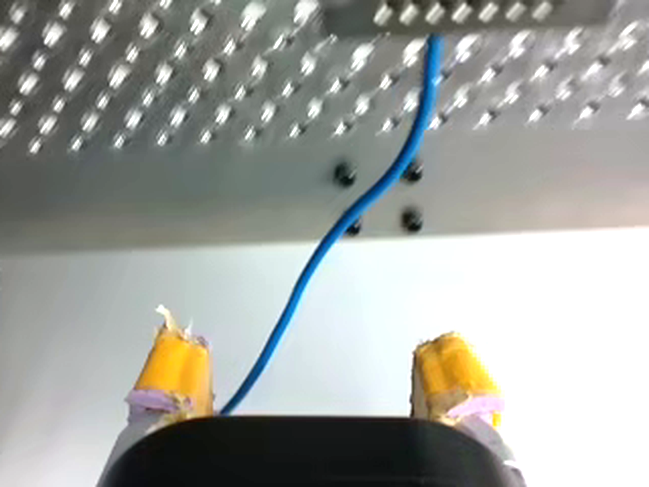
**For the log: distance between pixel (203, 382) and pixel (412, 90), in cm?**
~16.2cm

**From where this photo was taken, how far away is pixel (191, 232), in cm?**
~30.8cm

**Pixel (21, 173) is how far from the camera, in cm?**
~28.7cm

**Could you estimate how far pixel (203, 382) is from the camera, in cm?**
~13.4cm

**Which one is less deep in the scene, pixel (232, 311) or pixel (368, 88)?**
Pixel (368, 88)

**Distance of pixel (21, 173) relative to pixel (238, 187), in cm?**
~10.3cm

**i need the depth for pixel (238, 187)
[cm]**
~28.8cm

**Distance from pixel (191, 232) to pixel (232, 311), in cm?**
~58.4cm

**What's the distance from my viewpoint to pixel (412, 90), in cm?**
~25.1cm

